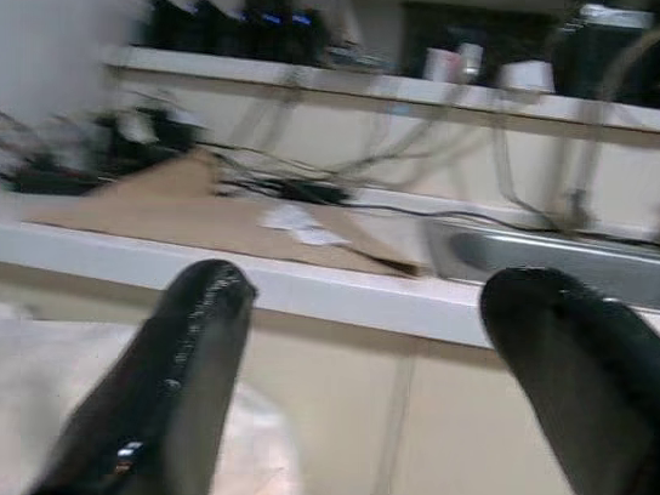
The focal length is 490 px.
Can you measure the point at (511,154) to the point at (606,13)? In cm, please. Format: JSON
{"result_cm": 28.3}
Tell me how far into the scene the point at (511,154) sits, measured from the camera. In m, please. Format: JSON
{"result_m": 0.858}
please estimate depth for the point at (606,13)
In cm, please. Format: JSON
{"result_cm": 84.1}
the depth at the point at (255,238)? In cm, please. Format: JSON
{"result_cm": 52.3}
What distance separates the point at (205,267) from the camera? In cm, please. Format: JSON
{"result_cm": 9.5}
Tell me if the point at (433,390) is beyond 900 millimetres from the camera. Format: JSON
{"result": false}
